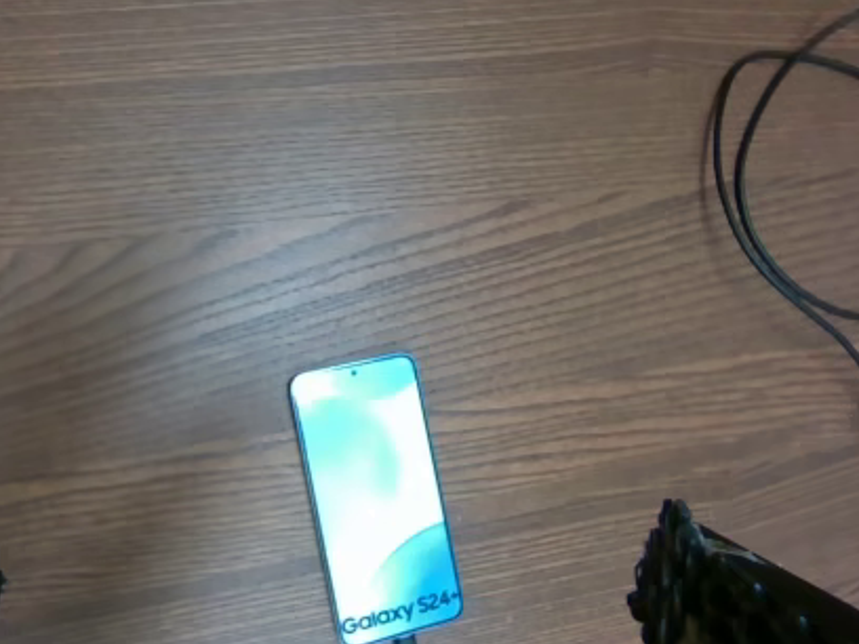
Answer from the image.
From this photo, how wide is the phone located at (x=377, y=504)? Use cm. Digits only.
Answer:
7.4
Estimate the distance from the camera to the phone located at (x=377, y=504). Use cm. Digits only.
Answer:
39.1
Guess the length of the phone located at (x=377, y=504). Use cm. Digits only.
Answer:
15.8
